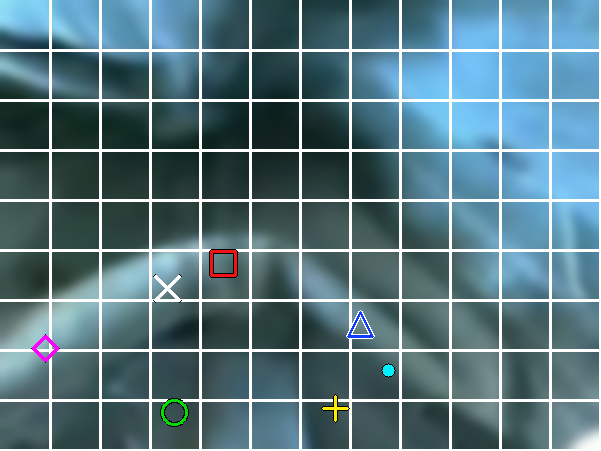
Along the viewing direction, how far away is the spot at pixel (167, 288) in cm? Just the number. 9.5
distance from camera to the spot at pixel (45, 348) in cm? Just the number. 8.7
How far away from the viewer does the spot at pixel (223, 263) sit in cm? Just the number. 10.0
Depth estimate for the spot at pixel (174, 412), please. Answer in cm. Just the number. 6.7
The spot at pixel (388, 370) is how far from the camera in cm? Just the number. 8.7
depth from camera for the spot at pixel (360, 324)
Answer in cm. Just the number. 10.4
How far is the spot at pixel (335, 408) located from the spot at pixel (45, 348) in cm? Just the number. 4.6
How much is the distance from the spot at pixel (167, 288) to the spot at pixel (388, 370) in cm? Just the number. 3.7
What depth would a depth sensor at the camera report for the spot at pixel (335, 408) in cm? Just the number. 8.4
